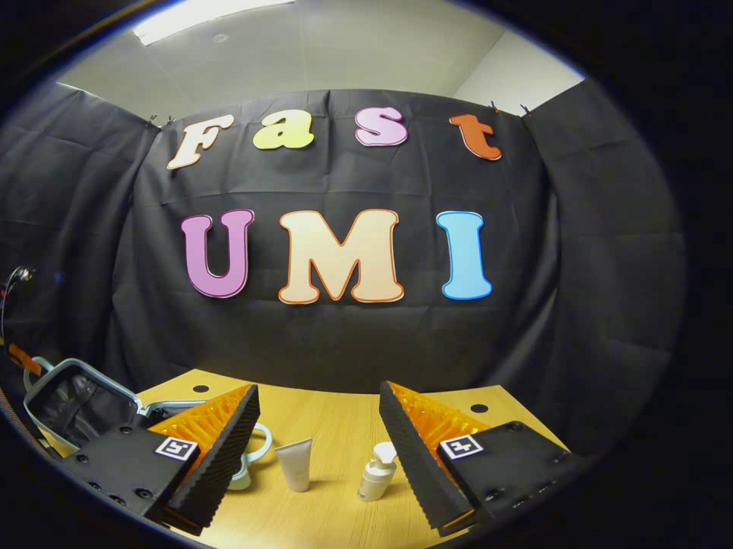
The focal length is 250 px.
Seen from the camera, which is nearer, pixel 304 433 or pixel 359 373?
pixel 304 433

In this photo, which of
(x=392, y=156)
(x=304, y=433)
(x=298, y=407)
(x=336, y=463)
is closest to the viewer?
(x=336, y=463)

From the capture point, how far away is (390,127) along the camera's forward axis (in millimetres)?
827

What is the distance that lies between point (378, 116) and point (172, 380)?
1.438 metres

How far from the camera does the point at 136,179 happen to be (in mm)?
704

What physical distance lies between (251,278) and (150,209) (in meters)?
0.659

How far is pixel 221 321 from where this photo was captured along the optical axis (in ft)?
2.233

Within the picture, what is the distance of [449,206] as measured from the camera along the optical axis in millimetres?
751

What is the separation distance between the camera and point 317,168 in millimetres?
783

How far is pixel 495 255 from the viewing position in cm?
71.4

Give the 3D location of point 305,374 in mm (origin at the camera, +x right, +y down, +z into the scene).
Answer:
(-185, 361, 694)

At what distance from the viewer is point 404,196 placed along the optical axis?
0.766m

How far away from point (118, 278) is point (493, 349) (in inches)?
60.00

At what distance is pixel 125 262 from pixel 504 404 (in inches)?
61.59

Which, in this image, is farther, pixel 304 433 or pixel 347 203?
pixel 347 203

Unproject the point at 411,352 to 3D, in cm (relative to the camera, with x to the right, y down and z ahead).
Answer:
(14.4, 26.2, 68.9)

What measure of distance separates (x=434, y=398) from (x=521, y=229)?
0.699 metres

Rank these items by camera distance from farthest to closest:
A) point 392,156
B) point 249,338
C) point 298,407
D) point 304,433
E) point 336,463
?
1. point 392,156
2. point 249,338
3. point 298,407
4. point 304,433
5. point 336,463

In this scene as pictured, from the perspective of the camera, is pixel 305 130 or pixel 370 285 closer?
pixel 370 285

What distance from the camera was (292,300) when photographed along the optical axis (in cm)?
68.7

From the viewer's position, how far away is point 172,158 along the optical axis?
0.779 meters

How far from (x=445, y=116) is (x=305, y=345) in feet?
3.932

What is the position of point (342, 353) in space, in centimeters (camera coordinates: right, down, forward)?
(-6.6, 26.8, 69.0)
